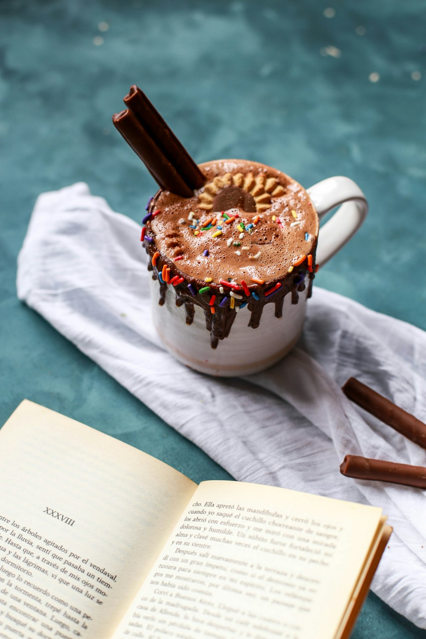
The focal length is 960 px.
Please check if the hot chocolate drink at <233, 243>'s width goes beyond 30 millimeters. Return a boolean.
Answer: true
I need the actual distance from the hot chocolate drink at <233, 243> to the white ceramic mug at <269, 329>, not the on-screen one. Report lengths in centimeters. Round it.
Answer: About 5 centimeters, straight-line.
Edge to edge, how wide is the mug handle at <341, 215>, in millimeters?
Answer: I'd put it at 26 millimeters.
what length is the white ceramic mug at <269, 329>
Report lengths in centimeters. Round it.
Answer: 13 centimeters, roughly.
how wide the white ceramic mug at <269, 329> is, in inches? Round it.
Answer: Maybe 3 inches.
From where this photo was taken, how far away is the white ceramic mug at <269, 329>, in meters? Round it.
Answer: About 0.48 meters.
